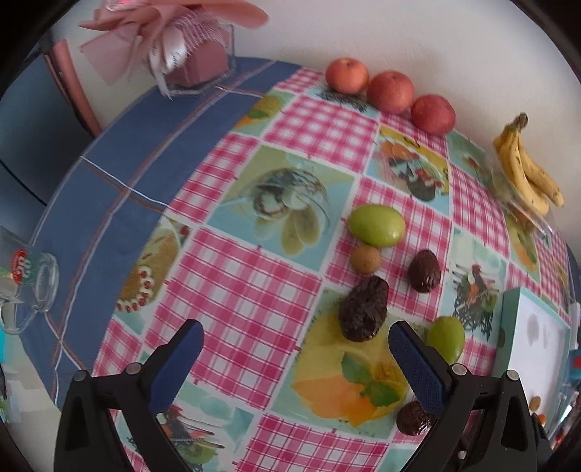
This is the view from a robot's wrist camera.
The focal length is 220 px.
Tearing strips off a print of this image starting at its top, which of the dark wrinkled fruit at (364,310) or the green fruit at (378,225) is torn away first?

the green fruit

If rows were numbered upward starting from the bottom edge, which of the green fruit at (378,225) or the dark wrinkled fruit at (364,310) would be in a lower-numbered row?

the dark wrinkled fruit

To bring the green fruit at (378,225) to the middle of the view, should the image content be dragged left or right?

left

Which side edge of the frame is the green fruit at (378,225) closest to: right or left?

right

